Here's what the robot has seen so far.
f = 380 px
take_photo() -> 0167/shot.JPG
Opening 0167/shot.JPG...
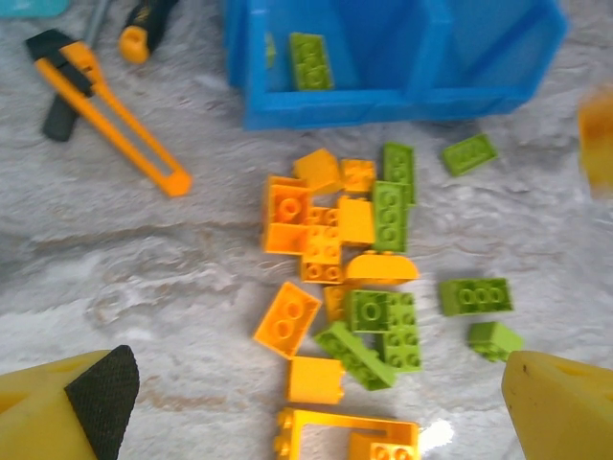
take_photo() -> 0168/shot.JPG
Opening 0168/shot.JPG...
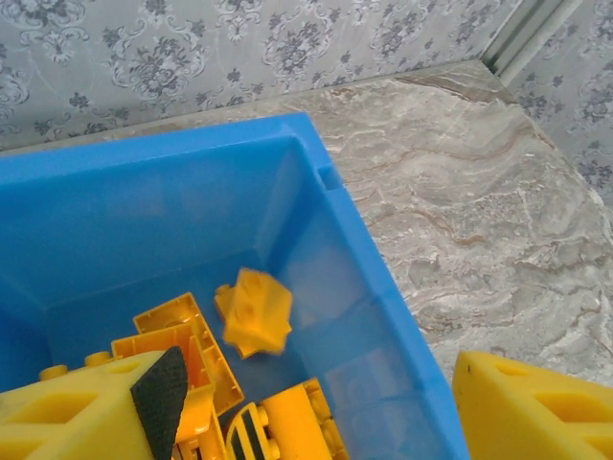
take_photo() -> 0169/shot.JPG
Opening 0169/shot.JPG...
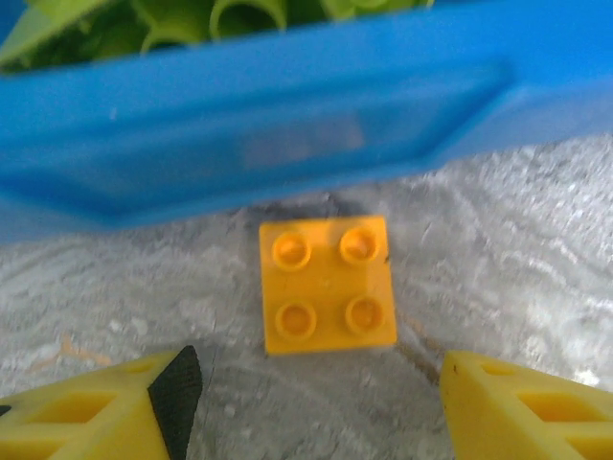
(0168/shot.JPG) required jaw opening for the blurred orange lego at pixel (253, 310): 4.2 cm.
